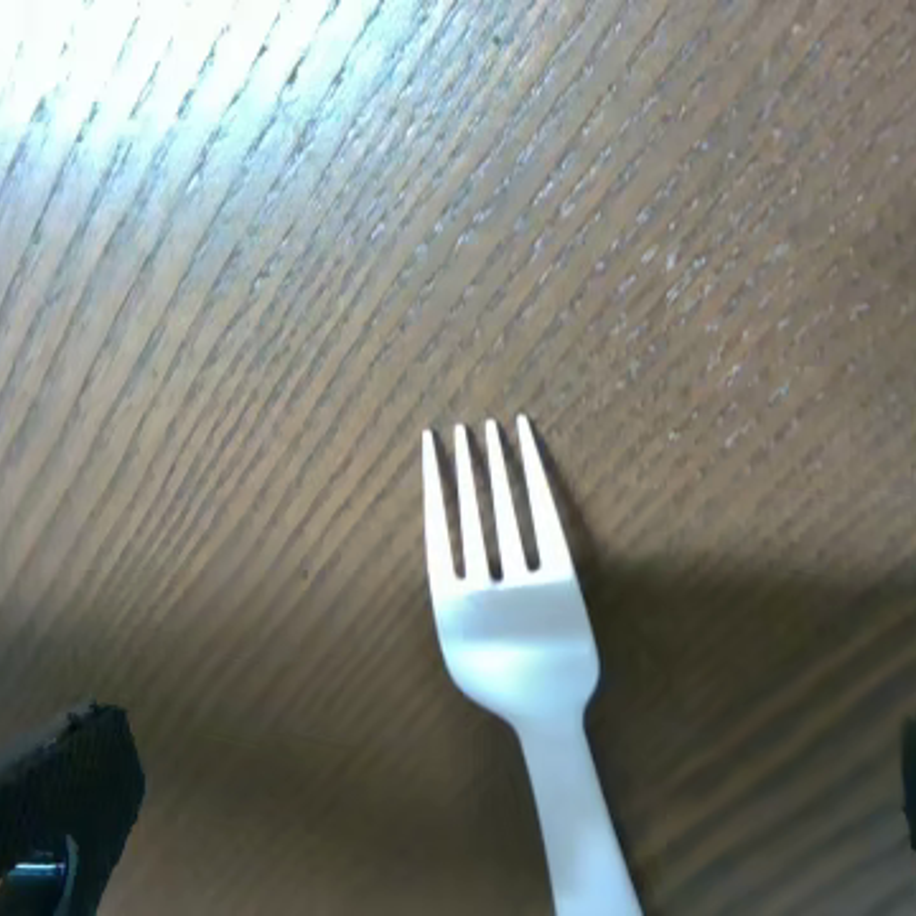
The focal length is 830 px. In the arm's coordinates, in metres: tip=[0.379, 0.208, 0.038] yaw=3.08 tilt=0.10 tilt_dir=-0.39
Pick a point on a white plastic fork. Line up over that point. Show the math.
White plastic fork: pixel (512, 619)
Where the gripper would land: (530, 563)
Gap right in the picture ≈ -0.002 m
Gap up in the picture ≈ -0.010 m
Picture right, in the arm's axes = (cos(yaw), sin(yaw)) = (cos(3.08), sin(3.08)) = (-0.998, 0.062)
Picture up, in the arm's axes = (-sin(yaw), cos(yaw)) = (-0.062, -0.998)
Move = gap right × picture right + gap up × picture up = -0.002 × (-0.998, 0.062) + (-0.010) × (-0.062, -0.998) = (0.003, 0.010) m
Target = tip + move = (0.379, 0.208) + (0.003, 0.010) = (0.382, 0.218) m
Distance to move = √(0.003² + 0.010²) = 0.010 m
Lined up to begin with (within 0.02 m)? 0.010 < 0.02, so yes
